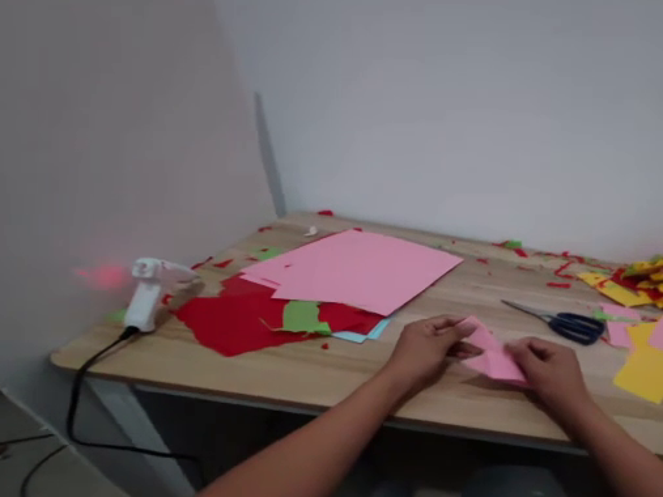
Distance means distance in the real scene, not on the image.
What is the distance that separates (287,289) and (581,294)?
486 mm

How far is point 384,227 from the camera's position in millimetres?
879

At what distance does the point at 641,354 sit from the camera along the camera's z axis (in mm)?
459

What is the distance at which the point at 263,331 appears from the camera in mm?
525

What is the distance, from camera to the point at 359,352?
49.4cm

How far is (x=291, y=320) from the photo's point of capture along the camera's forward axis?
549 mm

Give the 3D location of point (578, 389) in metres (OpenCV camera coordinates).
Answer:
(0.234, 0.181, 0.331)

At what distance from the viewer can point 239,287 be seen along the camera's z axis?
637mm

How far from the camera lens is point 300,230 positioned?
2.789ft

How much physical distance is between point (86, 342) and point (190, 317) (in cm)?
10.2

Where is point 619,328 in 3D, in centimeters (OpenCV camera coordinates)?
(43.0, 15.4, 51.8)

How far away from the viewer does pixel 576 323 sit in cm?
52.6

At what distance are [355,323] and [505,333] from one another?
7.94 inches

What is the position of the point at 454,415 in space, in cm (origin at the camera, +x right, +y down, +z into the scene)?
(11.7, 22.5, 37.5)

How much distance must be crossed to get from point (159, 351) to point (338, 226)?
0.464 m

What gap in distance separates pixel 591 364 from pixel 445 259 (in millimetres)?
365

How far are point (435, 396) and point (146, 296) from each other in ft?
1.163

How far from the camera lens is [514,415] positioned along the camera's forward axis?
0.363m
